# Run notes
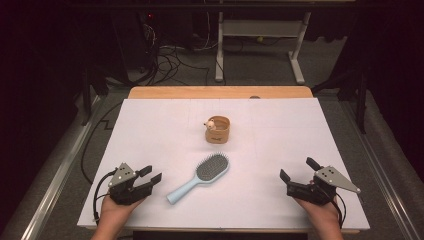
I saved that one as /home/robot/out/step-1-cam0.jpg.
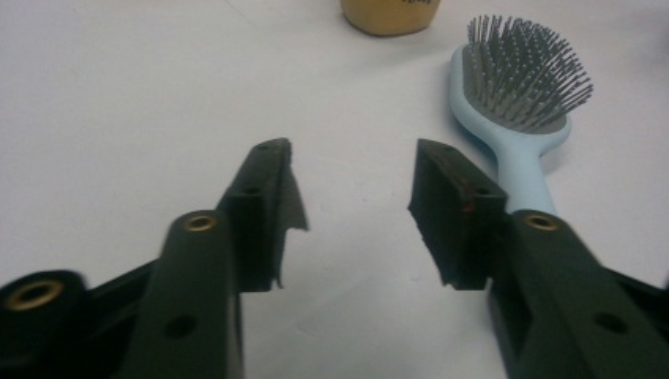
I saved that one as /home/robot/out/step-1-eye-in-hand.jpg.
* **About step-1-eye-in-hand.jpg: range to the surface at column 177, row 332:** 5.4 centimeters
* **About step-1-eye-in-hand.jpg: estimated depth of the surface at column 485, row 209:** 8.3 centimeters
